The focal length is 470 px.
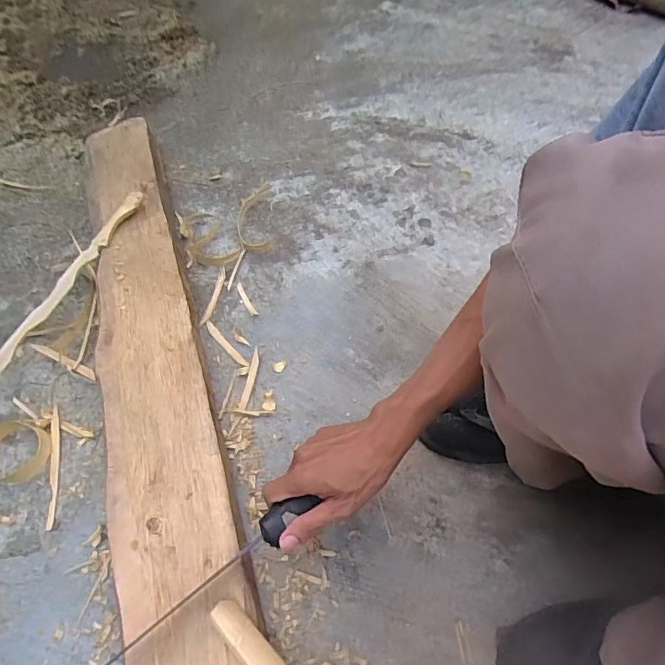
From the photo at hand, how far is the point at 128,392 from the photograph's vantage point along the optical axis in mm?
530

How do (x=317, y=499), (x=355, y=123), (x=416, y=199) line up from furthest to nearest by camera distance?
(x=355, y=123) → (x=416, y=199) → (x=317, y=499)

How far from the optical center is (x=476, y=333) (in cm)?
39.1

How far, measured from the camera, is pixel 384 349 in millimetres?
617

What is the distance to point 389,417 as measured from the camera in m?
0.43

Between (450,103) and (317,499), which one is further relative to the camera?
(450,103)

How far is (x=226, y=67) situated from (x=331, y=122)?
0.28 meters

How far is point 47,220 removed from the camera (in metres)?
0.74

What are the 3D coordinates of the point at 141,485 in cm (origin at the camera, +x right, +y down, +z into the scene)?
(-19.8, 15.8, 48.1)

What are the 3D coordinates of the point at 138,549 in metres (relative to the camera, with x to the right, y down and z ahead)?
(-0.187, 0.209, 0.450)

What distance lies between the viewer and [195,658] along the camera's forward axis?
407 millimetres

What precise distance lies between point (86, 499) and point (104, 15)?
1064 millimetres

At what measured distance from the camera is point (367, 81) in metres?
0.93

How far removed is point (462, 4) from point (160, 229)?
923 millimetres

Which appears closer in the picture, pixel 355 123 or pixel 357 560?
pixel 357 560

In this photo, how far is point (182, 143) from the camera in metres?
0.83

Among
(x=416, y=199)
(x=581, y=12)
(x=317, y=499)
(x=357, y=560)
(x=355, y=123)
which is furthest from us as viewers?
(x=581, y=12)

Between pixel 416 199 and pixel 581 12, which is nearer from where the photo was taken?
pixel 416 199

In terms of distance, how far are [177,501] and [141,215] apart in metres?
0.40

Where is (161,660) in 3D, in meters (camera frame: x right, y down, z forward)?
(-0.148, 0.284, 0.405)

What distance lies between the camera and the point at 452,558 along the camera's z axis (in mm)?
485

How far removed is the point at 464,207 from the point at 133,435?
0.58 metres

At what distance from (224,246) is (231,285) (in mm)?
74
